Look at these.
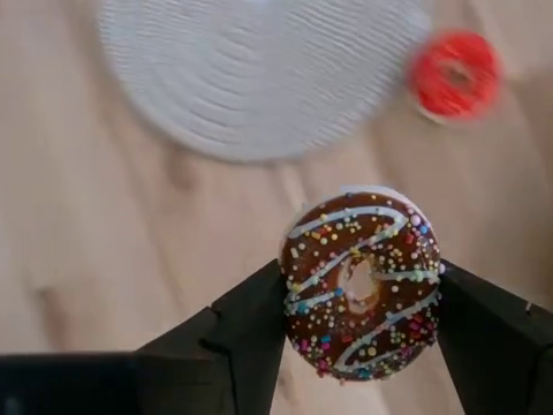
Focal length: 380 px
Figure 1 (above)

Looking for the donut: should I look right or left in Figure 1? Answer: right
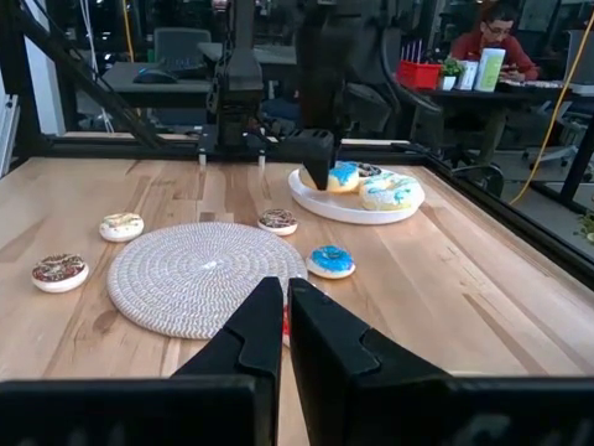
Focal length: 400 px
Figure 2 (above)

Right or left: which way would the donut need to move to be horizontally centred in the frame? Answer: right
